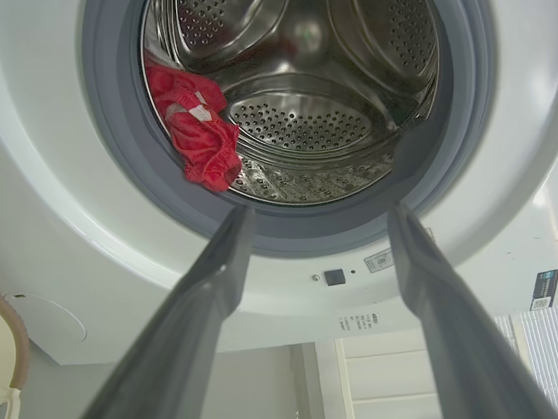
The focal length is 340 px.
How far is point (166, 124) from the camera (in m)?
0.402
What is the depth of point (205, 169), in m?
0.385
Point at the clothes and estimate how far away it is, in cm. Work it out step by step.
Position in the image: (196, 137)
Opposite edges: (177, 69), (227, 189)
Span in pixels = sqrt((227 - 177)^2 + (189 - 69)^2) = 130 px
Real span ≈ 16.2 cm
Distance = focal length * real span / span in pixels = 340 * 16.2 / 130 = 42.4 cm
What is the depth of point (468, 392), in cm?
5.9
